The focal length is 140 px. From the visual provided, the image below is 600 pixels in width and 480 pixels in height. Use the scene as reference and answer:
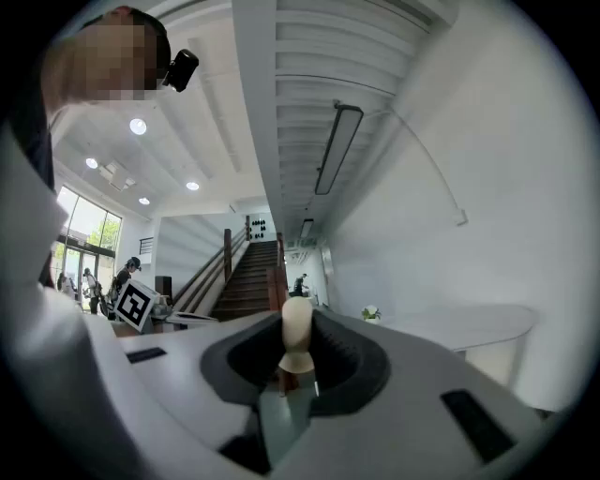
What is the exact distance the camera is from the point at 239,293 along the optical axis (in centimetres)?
266.1

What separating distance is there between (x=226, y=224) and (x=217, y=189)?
9.113 feet

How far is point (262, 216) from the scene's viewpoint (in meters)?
6.659

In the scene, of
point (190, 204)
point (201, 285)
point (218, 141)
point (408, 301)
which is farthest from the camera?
point (190, 204)

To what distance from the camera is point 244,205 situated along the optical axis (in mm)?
6243

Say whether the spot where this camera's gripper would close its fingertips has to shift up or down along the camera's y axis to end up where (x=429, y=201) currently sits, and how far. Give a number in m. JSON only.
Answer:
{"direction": "up", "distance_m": 0.371}

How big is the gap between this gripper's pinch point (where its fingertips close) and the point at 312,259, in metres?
4.913

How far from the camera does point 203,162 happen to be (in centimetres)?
406.8

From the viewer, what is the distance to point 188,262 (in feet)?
6.240

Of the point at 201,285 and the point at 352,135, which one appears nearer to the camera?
the point at 352,135

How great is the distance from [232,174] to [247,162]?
0.862 meters

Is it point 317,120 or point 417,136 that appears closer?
point 417,136

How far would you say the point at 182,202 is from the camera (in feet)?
16.113

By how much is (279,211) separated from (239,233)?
2639mm

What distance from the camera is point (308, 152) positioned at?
5.371 feet

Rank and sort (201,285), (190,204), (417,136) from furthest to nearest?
1. (190,204)
2. (201,285)
3. (417,136)

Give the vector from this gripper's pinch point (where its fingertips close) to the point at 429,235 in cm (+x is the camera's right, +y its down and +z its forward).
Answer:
(107.5, -8.8, 83.0)

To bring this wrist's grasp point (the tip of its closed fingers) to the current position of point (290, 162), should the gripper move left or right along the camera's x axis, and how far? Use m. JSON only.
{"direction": "left", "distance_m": 0.147}

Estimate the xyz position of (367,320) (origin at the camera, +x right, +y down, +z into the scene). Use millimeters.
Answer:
(435, 533, 815)

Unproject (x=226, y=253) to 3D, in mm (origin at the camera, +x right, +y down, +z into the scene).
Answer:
(-1907, 345, 3327)

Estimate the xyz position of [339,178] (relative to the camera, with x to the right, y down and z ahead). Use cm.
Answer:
(64.4, -103.4, 221.7)

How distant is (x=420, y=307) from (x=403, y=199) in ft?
3.458

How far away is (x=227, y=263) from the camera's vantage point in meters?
3.246

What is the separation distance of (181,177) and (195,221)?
404.0cm

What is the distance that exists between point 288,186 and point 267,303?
2.094 meters

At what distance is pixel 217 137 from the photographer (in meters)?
3.411

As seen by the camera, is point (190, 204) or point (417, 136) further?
point (190, 204)
